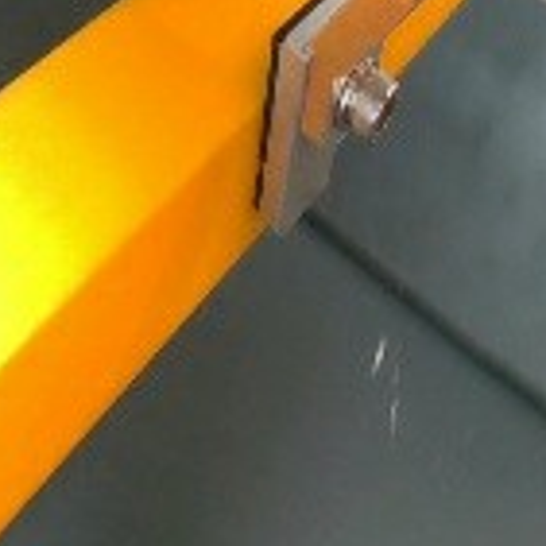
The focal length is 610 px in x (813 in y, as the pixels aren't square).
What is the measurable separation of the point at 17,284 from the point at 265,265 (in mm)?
319

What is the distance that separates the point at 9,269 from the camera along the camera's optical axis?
0.346 feet

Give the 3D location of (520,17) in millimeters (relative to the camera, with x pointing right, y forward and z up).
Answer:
(146, 380, 114)

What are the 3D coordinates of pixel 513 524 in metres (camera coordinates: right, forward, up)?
(0.131, 0.360, -0.104)

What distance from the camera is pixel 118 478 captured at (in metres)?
0.341

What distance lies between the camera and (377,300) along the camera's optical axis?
418 millimetres

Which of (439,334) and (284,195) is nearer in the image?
(284,195)

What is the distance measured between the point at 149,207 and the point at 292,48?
3.6cm

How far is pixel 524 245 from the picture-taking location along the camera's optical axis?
39.0 cm

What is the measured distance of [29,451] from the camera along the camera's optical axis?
0.116 m

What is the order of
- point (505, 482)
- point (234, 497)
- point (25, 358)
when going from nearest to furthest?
point (25, 358) < point (234, 497) < point (505, 482)

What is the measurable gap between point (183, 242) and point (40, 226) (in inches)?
1.27

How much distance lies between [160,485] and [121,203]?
9.87 inches

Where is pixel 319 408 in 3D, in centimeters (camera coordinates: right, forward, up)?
(2.7, 37.7, -6.1)

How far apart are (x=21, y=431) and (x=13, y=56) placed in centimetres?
25.0

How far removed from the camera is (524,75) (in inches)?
15.01

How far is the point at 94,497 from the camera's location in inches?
13.16

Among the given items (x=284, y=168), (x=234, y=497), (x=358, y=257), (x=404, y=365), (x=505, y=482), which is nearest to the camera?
(x=284, y=168)

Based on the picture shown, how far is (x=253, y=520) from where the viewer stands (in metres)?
0.341

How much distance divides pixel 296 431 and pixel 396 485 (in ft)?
0.197

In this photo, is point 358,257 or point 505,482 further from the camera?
point 358,257

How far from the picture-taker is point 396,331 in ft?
1.339

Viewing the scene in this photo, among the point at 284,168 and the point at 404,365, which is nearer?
the point at 284,168
